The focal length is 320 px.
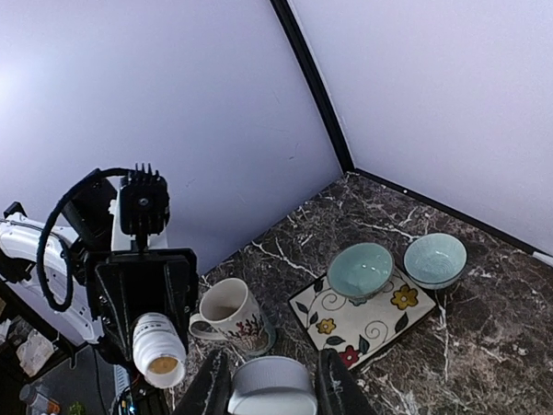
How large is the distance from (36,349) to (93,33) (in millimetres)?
950

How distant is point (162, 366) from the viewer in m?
0.156

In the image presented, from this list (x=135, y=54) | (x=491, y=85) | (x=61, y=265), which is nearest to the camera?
(x=61, y=265)

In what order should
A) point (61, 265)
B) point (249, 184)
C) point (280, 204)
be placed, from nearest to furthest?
point (61, 265)
point (249, 184)
point (280, 204)

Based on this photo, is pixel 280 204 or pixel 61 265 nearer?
pixel 61 265

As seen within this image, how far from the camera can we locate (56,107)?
0.560m

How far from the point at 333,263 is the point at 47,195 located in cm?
66.2

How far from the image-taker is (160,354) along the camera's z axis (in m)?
0.156

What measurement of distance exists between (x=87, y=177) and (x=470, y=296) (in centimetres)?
57.7

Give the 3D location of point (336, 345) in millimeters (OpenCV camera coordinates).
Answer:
(101, 232, 490)

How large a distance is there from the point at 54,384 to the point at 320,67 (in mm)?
1164

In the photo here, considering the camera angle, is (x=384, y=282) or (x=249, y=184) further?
(x=249, y=184)

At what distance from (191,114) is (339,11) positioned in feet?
1.349

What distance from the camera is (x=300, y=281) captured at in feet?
2.152

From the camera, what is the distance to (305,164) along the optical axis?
90.0cm

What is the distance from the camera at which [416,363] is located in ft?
1.354

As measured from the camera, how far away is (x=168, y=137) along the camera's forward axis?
707mm

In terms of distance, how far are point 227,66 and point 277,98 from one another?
0.523 feet

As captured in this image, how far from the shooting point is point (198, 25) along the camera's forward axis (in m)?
0.638

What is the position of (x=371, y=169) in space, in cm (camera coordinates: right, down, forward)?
(27.1, -10.7, 87.0)

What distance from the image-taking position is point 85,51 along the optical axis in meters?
0.546

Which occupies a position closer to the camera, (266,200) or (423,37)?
(423,37)

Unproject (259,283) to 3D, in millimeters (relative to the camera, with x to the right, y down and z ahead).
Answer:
(-37, 173, 700)
